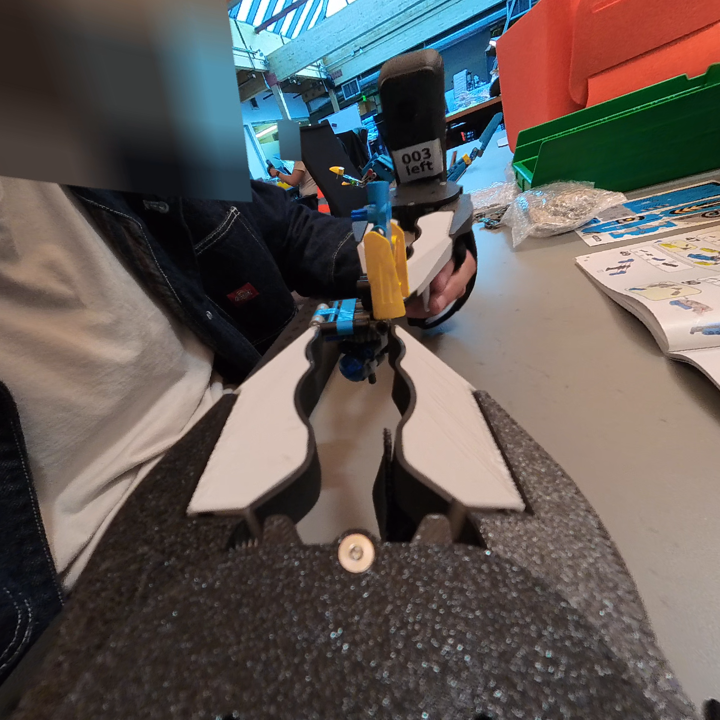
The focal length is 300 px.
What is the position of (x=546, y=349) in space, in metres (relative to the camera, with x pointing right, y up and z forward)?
(0.158, 0.009, 0.256)

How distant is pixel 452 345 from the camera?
11.80 inches

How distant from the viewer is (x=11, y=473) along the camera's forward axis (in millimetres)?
223

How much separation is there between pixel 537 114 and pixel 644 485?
793mm

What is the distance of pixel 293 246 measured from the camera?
465 mm

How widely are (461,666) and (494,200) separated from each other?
677 millimetres

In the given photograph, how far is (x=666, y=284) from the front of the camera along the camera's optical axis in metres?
0.249

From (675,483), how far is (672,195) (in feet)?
1.469

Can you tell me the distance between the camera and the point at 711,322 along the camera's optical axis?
0.672 feet

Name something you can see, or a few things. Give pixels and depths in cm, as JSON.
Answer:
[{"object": "crumpled plastic bag", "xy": [553, 206], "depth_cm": 39.7}]

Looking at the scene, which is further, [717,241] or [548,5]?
[548,5]

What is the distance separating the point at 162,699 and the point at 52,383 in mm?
327

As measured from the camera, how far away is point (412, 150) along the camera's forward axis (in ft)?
0.808

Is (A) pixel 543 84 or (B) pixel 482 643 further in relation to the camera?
(A) pixel 543 84

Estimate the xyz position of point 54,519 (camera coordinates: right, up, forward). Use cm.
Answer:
(-26.3, -13.7, 25.9)

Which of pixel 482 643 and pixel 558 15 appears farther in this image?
pixel 558 15

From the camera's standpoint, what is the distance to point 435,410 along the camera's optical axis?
0.282 ft

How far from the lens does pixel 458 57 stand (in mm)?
4822
